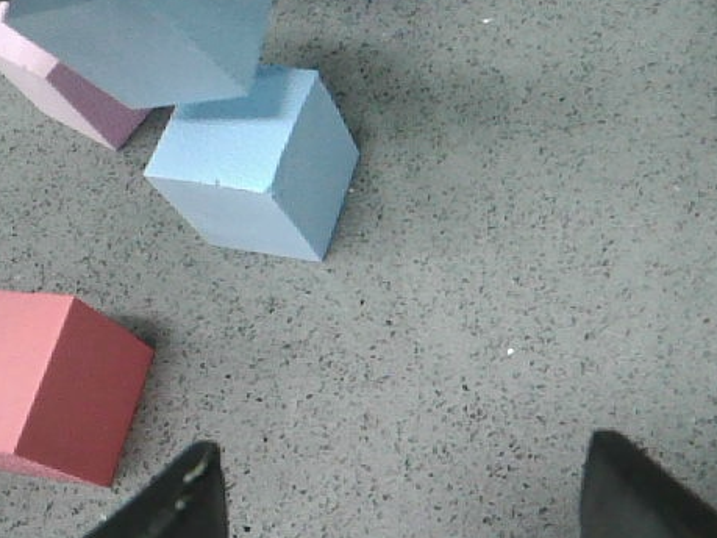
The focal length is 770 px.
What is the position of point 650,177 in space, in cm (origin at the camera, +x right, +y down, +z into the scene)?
(12.4, -3.9, 32.2)

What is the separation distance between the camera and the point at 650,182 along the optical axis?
32.1 centimetres

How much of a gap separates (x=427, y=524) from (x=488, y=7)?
25.5cm

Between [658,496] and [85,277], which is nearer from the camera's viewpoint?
[658,496]

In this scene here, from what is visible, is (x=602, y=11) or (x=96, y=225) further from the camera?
(x=96, y=225)

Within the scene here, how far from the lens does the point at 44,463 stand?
29.3 centimetres

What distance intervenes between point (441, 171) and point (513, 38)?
8.1 cm

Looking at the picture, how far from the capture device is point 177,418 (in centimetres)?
33.5

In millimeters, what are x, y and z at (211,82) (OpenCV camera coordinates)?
(-51, -65, 274)

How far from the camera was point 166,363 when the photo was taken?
349 mm

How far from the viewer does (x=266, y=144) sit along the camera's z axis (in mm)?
306

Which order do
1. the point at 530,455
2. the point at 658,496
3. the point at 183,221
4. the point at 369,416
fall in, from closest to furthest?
the point at 658,496 → the point at 530,455 → the point at 369,416 → the point at 183,221

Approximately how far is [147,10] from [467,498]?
20.0 cm

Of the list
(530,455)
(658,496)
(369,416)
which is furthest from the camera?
(369,416)

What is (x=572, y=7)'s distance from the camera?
0.376 meters

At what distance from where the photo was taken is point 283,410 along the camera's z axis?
1.058 feet

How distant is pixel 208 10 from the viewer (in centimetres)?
25.8

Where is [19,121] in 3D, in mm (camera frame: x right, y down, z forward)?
(-190, -83, 449)

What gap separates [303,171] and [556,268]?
0.112m

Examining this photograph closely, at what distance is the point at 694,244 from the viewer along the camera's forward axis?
30.3 centimetres

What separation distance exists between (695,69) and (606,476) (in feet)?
0.953

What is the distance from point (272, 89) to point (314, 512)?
16.9cm
